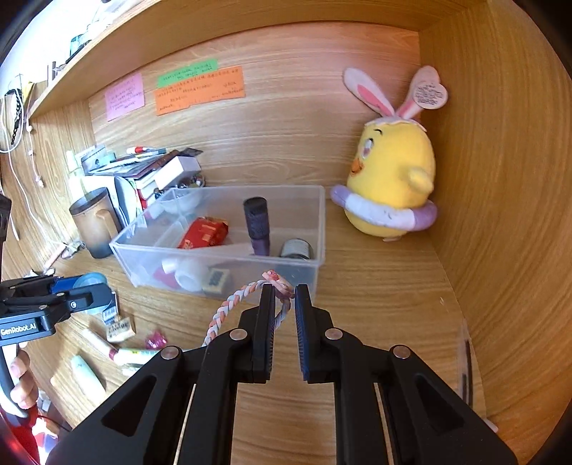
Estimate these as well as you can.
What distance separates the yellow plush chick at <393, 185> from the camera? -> Roughly 23.7 centimeters.
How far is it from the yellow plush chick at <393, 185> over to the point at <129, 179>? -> The distance is about 45.2 centimeters.
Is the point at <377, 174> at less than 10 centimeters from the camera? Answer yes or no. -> No
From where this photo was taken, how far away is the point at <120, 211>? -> About 33.8 centimeters from the camera.
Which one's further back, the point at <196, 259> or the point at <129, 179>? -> The point at <129, 179> is further.
